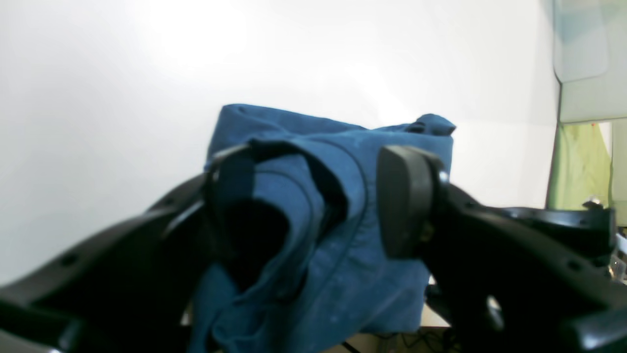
- Measure the straight-line distance from the spot at <104, 48> to the spot at <183, 91>. I need it in cm.
- 4.2 cm
- How far does the spot at <301, 81> lie from the point of view of this shot (cm)?
- 21.4 cm
- how far past the spot at <104, 48> is the spot at <620, 49>, depth-wise
I need it in cm.
- 38.6 cm
- how much behind the spot at <183, 91> is the spot at <502, 163>
I need it in cm.
- 26.6 cm
- What distance is the spot at <173, 92> from the camera at (cm)?
- 16.1 cm
